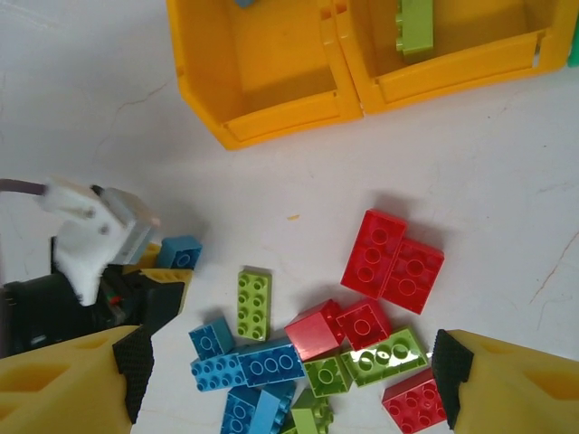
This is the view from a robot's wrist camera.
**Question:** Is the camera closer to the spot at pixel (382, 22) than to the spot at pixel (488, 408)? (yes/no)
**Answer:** No.

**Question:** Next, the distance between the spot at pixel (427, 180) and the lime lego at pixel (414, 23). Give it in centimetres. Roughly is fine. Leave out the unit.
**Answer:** 11

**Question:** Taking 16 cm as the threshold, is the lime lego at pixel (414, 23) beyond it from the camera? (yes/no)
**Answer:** Yes.

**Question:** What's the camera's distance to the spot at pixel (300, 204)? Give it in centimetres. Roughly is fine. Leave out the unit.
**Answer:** 32

